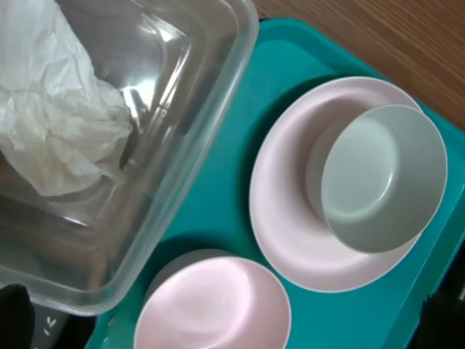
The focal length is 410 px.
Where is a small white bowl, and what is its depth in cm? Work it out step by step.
Location: (215, 319)
Endpoints: (139, 318), (290, 318)
Size in pixels = 290 - 139 = 151 px
Real size ≈ 11.5 cm
Depth = focal length * real size / size in pixels = 410 * 11.5 / 151 = 31.2 cm
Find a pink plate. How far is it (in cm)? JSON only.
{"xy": [306, 254], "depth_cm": 35.9}
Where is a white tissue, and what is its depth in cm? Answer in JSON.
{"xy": [23, 89], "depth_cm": 24.1}
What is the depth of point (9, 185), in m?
0.275
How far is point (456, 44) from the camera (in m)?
0.381
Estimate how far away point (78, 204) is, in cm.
29.3
